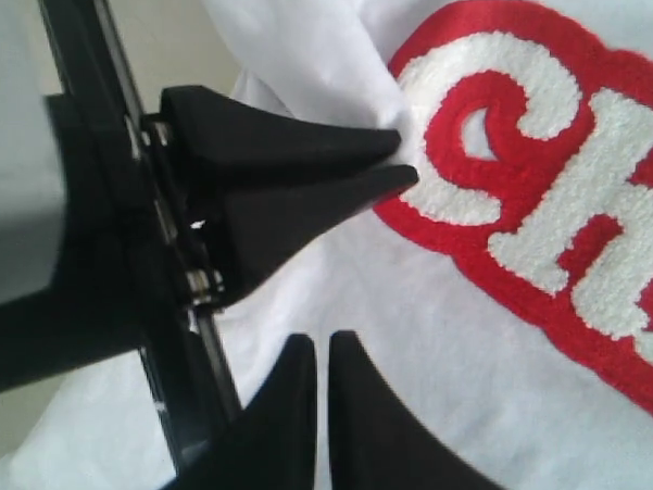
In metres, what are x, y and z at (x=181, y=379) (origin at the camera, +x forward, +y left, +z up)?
(0.114, 0.030, -0.028)

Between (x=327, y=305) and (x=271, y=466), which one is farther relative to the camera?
(x=327, y=305)

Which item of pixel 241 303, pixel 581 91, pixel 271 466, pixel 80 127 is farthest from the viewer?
pixel 241 303

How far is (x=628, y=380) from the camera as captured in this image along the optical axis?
16.8cm

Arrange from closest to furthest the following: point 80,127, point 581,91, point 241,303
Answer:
point 80,127
point 581,91
point 241,303

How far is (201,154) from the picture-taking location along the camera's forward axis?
4.73 inches

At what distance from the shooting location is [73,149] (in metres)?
0.108

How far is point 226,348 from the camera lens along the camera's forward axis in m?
0.225

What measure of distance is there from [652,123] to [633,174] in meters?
0.016

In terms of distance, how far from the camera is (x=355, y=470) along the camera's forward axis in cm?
6.9

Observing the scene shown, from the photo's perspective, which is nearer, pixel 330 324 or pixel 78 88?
pixel 78 88

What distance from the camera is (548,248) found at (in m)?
0.176

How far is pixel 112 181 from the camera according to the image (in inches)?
4.35

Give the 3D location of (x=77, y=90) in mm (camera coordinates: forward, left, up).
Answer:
(112, 53, 33)

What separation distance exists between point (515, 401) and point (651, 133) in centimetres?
9.4

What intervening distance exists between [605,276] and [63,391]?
0.732 feet

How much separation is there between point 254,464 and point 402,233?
0.131 meters

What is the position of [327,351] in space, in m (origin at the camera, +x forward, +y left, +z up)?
(0.106, 0.000, -0.021)

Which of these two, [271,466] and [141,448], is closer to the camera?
[271,466]

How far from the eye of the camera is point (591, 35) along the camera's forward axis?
0.550 feet

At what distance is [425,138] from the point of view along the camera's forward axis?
0.187 meters

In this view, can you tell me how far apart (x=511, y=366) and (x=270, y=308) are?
9.3cm
